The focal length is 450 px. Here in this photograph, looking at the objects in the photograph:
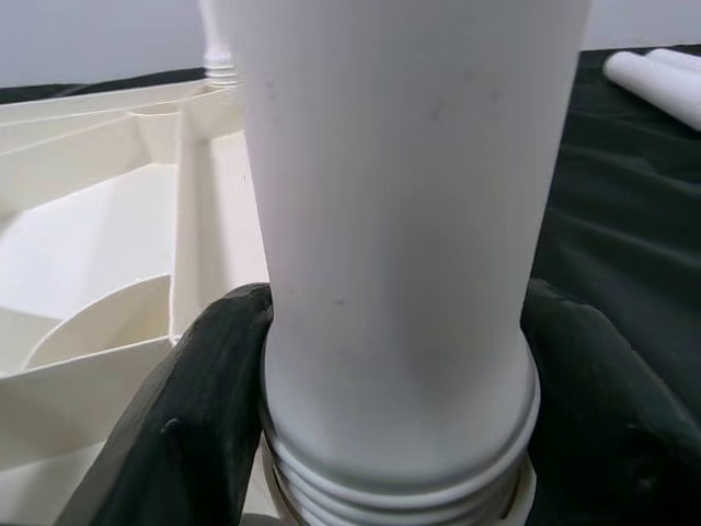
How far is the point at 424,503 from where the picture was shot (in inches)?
2.29

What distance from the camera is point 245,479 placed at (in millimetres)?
62

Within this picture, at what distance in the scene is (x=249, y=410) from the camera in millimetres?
65

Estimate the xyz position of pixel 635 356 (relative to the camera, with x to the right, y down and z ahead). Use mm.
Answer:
(40, 14, 61)

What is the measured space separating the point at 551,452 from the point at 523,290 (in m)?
0.024

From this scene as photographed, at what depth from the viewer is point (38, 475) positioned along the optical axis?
14.1 centimetres

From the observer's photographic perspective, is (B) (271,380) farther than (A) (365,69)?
Yes

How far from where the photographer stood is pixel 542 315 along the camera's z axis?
0.068m

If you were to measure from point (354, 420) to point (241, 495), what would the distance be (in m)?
0.019

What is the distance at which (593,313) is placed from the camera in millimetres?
67

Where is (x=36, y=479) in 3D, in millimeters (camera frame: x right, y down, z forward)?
(-100, 71, 140)

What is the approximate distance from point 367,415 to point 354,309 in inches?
0.64

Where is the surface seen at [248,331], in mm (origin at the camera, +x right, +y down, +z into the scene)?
(-16, 12, 70)

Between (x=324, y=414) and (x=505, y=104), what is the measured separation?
0.047 metres

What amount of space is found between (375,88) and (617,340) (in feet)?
0.161

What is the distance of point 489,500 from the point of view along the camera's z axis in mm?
61

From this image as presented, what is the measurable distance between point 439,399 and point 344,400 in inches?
0.51

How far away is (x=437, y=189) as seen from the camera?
5.1 centimetres

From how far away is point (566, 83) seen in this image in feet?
0.176
